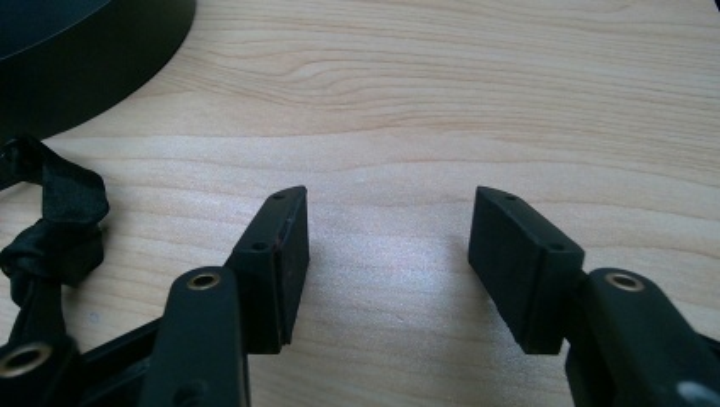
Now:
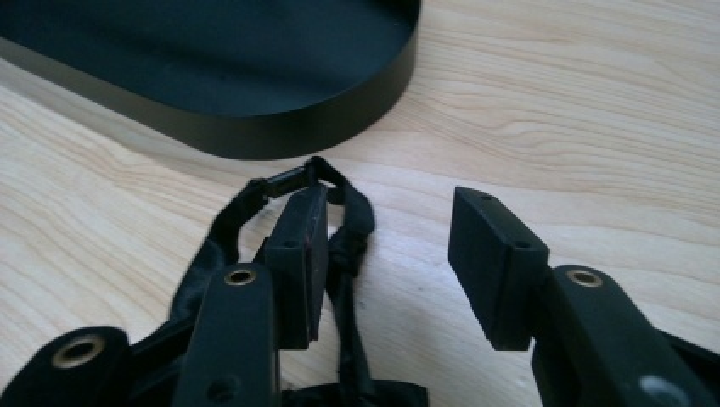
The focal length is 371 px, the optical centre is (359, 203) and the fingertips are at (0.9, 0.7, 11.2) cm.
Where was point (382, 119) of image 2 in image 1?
[149, 83]
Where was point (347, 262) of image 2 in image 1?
[40, 263]
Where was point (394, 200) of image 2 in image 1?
[153, 176]
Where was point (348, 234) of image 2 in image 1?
[50, 225]
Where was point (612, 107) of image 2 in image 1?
[415, 34]
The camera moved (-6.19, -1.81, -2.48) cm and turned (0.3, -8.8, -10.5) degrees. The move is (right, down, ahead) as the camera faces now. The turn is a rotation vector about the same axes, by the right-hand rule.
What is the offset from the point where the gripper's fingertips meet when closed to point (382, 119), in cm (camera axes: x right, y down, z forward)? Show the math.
In image 1: (149, 83)
Lens distortion: small
With the camera's turn undone = (149, 83) rotated by (-0.3, 8.8, 10.5) degrees = (242, 64)
Parallax in x = 242 - 382 = -140 px
Pixels from centre = 242 - 359 = -117 px
Depth = (focal length * move right - pixels from centre * move ahead) / parallax = (371 * (-6.19) - (-117) * (-2.48)) / (-140) = (-2296.49 - 290.16) / (-140) = -2586.65 / (-140) = 18.5 cm
Right of the camera = (x - centre x) * depth / focal length = (382 - 359) * 18.5 / 371 = 1.1 cm
Down from the camera = (y - centre y) * depth / focal length = (119 - 203) * 18.5 / 371 = -4.2 cm
Offset = (right, down, depth) - fingertips = (1.1, -4.2, 18.5) - (0.9, 0.7, 11.2) = (0.2, -4.9, 7.3) cm
Would the fingertips close on that exact spot? no
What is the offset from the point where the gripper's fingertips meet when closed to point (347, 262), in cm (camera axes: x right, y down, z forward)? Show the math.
In image 1: (40, 263)
Lens distortion: small
With the camera's turn undone = (40, 263) rotated by (-0.3, 8.8, 10.5) degrees = (123, 210)
Parallax in x = 123 - 347 = -224 px
Pixels from centre = 123 - 359 = -236 px
Depth = (focal length * move right - pixels from centre * move ahead) / parallax = (371 * (-6.19) - (-236) * (-2.48)) / (-224) = (-2296.49 - 585.28) / (-224) = -2881.77 / (-224) = 12.9 cm
Right of the camera = (x - centre x) * depth / focal length = (347 - 359) * 12.9 / 371 = -0.4 cm
Down from the camera = (y - centre y) * depth / focal length = (262 - 203) * 12.9 / 371 = 2.1 cm
Offset = (right, down, depth) - fingertips = (-0.4, 2.1, 12.9) - (0.9, 0.7, 11.2) = (-1.3, 1.4, 1.7) cm
Would the fingertips close on that exact spot? no
